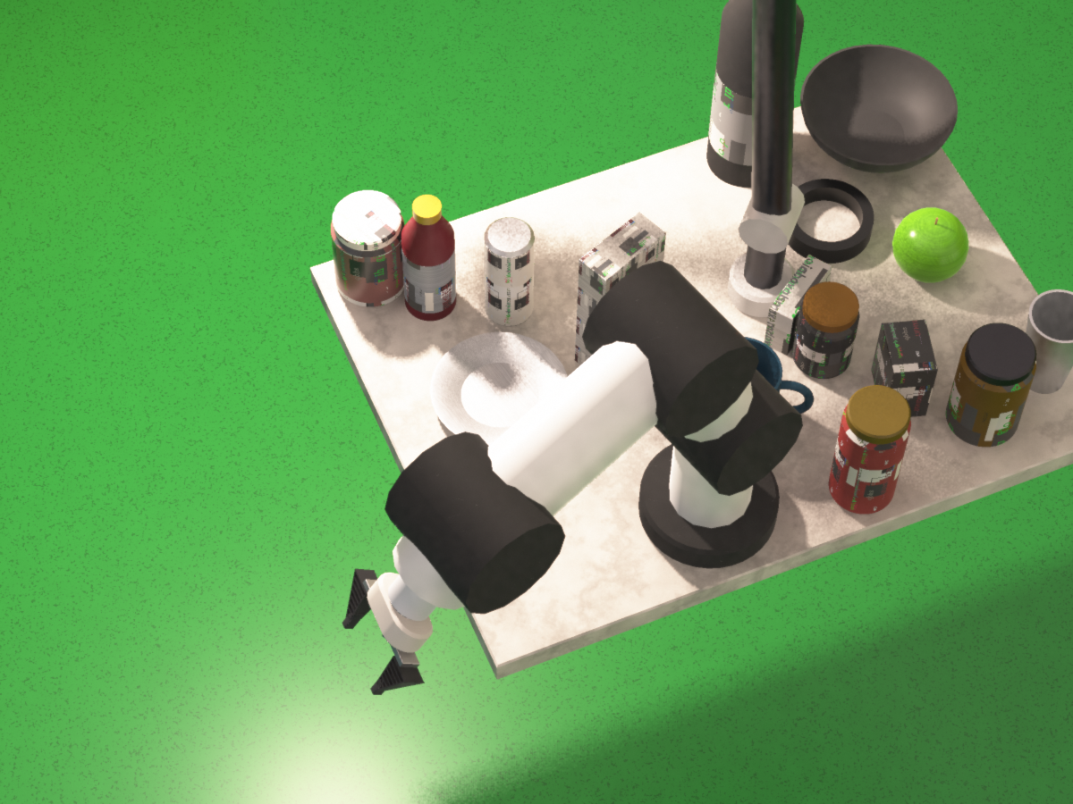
Along the viewing direction, how far away is the point at 327,328?
Answer:
About 3.64 metres
At what distance from the camera does the jar located at 826,330 appear?
Answer:
About 2.60 metres
What's farther from the viewpoint: the point at 496,583 or the bottle located at 428,261?
Answer:
The bottle located at 428,261
Give me the range from the camera to the box located at 906,363.
Answer:
About 2.59 metres
I'm wondering how far the point at 999,373 is from the bottle located at 428,261.
Answer:
About 0.60 metres
Is the point at 597,15 nearer the camera than the point at 386,791 is? True or false?
Answer:
False
